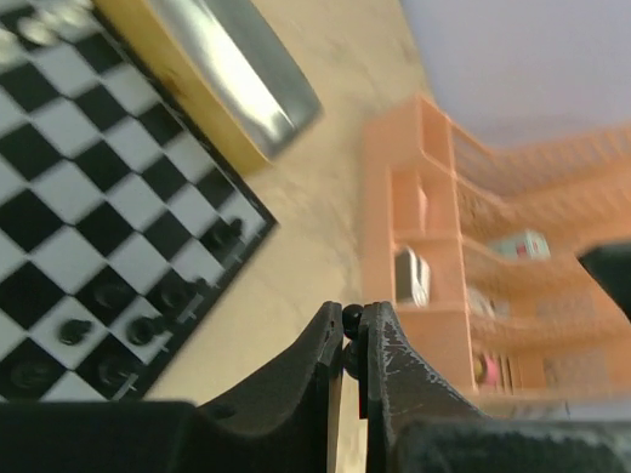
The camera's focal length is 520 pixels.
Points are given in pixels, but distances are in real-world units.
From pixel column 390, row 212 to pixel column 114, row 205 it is 0.29 metres.
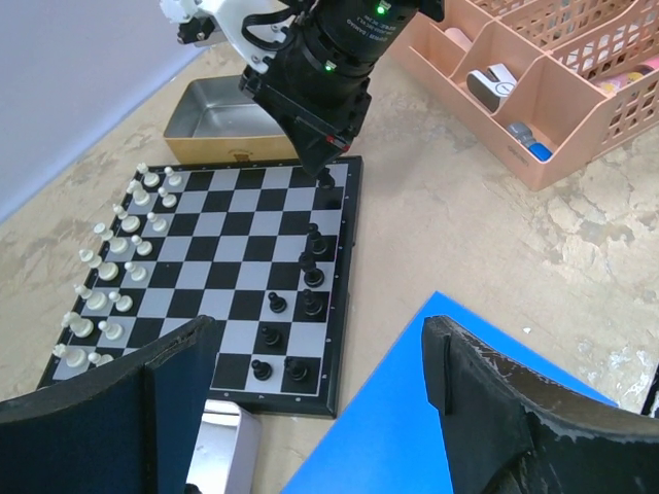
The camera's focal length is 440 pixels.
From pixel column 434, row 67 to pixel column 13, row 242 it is 0.55 metres.
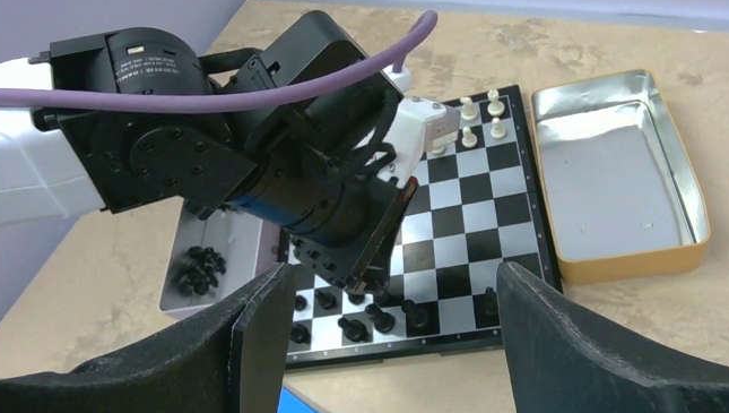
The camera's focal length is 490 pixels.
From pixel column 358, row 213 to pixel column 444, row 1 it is 0.46 metres.
